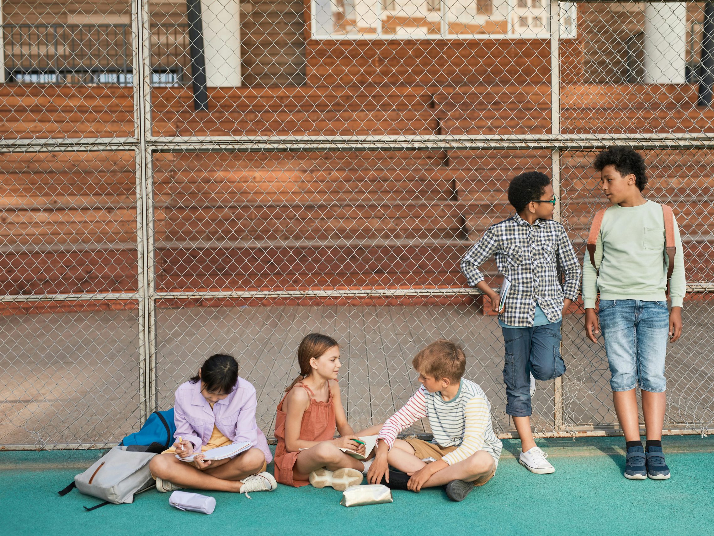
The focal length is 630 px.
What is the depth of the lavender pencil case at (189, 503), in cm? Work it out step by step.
Edge pixels: (169, 498), (215, 505)
Actual size ≈ 20.4 cm
Size in the image = sqrt((215 - 169)^2 + (505 - 498)^2) = 47 px
Distance from the camera = focal length * actual size / size in the image = 630 * 20.4 / 47 = 273.4 cm
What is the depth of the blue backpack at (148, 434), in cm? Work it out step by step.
Edge pixels: (120, 442), (174, 442)
Actual size ≈ 26.1 cm
Size in the image = 174 - 120 = 54 px
Distance from the camera = focal length * actual size / size in the image = 630 * 26.1 / 54 = 304.5 cm
